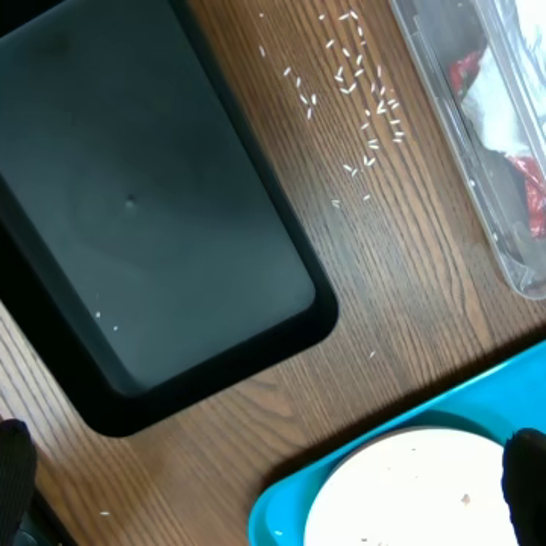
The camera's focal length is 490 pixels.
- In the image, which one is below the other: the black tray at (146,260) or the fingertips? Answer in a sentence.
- In the image, the fingertips are below the black tray at (146,260).
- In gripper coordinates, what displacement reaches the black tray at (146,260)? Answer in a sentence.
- Shift 87 millimetres to the left, 68 millimetres down and 237 millimetres forward.
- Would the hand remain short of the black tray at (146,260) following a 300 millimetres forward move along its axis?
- no
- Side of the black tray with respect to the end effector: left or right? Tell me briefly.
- Left, judging by the image.
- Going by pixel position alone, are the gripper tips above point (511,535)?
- Yes.
